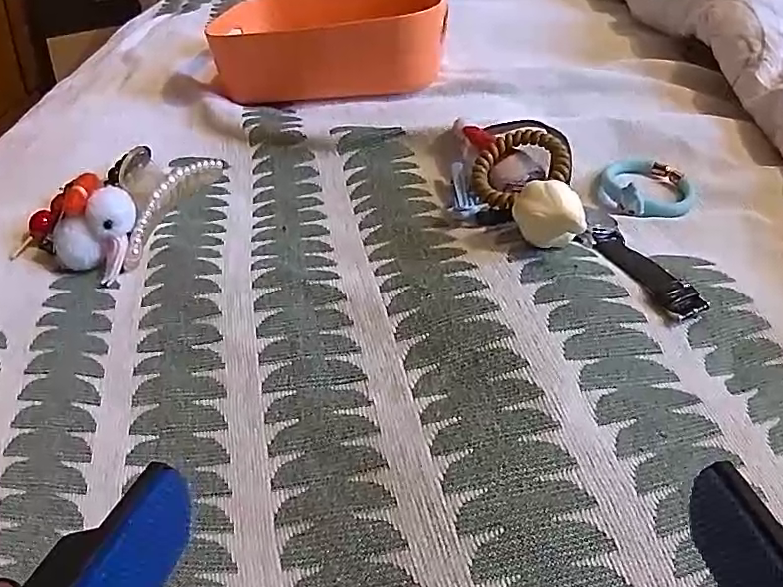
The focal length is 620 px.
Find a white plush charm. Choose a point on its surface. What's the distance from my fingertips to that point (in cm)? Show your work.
Where the fingertips would meet: pixel (443, 466), depth ≈ 12.9 cm
White plush charm: pixel (550, 215), depth ≈ 28.5 cm
Ahead = object depth − fingertip depth = 28.5 − 12.9 = 15.6 cm
Right of the fingertips ≈ 5.1 cm
Down from the fingertips ≈ -7.4 cm
Straight-line distance = √(ahead² + right² + down²) = √(15.6² + 5.1² + (-7.4)²) = 18.0 cm
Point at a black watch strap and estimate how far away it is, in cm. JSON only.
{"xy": [673, 296], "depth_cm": 27.4}
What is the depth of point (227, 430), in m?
0.243
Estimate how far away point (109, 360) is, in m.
0.270
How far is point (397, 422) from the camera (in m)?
0.236
